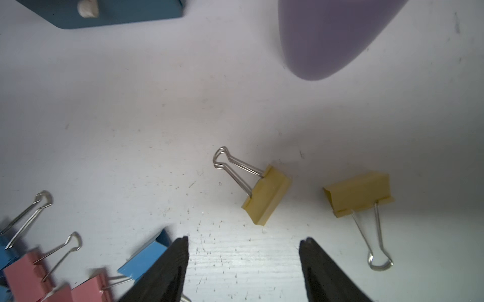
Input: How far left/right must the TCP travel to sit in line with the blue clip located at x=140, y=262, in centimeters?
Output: Should be 10.4 cm left.
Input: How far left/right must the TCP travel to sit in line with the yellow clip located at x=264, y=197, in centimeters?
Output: Should be 2.1 cm right.
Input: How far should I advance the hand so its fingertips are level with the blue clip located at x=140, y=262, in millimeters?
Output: About 42 mm along the axis.
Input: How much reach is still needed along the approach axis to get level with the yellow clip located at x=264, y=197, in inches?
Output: I'd say 2.6 in.
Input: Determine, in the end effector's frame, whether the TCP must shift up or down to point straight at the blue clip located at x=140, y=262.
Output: It's down.
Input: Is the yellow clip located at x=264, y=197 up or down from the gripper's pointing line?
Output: Move down.
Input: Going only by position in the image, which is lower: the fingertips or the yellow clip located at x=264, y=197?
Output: In the image, the fingertips appear lower than the yellow clip located at x=264, y=197.
